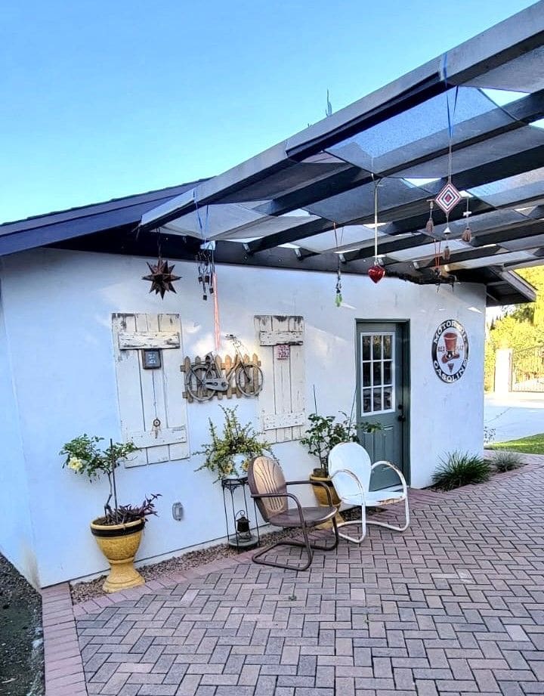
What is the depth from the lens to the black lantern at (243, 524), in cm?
395.9
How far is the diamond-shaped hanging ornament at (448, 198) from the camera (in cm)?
207.0
